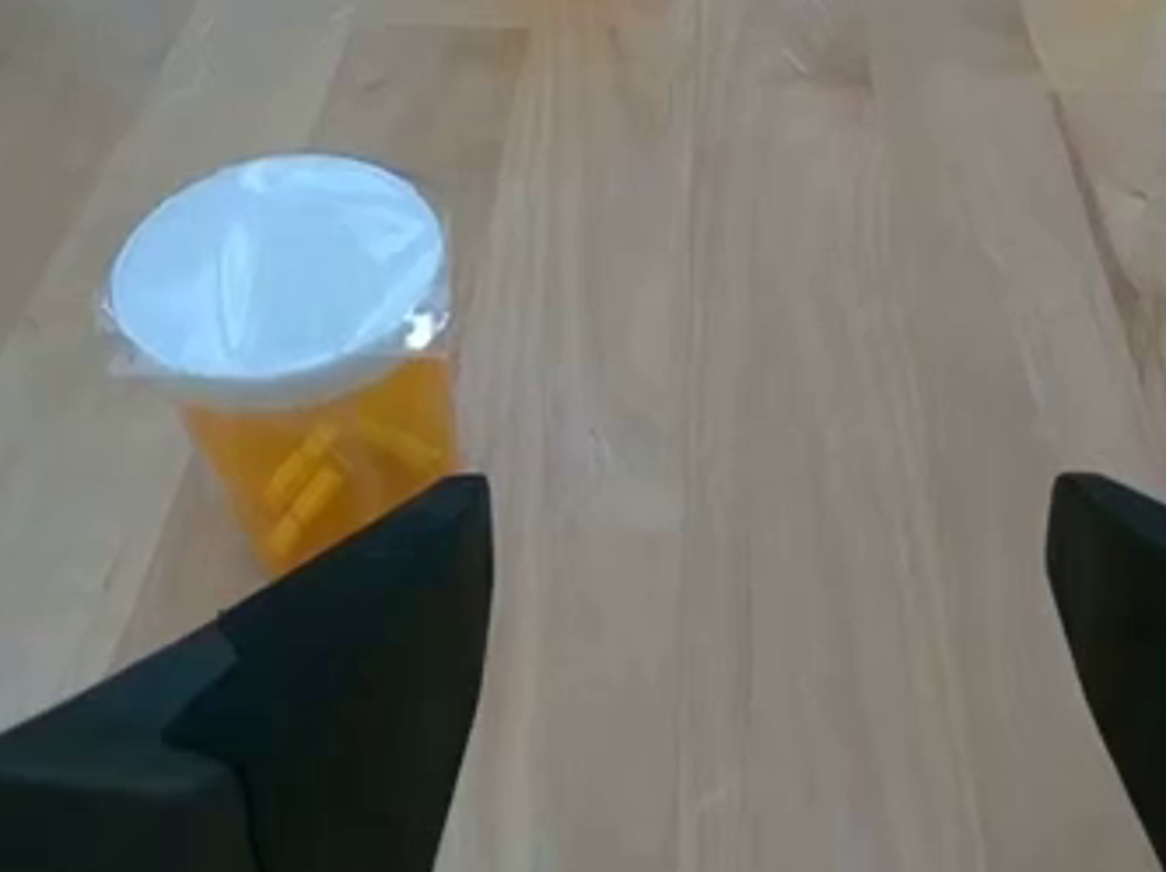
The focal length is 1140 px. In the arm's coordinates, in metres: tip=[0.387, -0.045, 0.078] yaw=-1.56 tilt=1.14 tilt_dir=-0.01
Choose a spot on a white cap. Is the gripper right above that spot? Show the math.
White cap: pixel (281, 271)
Where the gripper would land: (719, 858)
Offset right in the image ≈ -0.063 m
Offset up in the image ≈ 0.052 m
Image right, in the arm's axes = (cos(yaw), sin(yaw)) = (cos(-1.56), sin(-1.56)) = (0.011, -1.000)
Image up, in the arm's axes = (-sin(yaw), cos(yaw)) = (1.000, 0.011)
Move = offset right × image right + offset up × image up = -0.063 × (0.011, -1.000) + 0.052 × (1.000, 0.011) = (0.051, 0.064) m
Target = tip + move = (0.387, -0.045) + (0.051, 0.064) = (0.438, 0.019) m
Length of the move = √(0.051² + 0.064²) = 0.082 m
Lined up (within 0.02 m)? 0.082 ≥ 0.02, so no
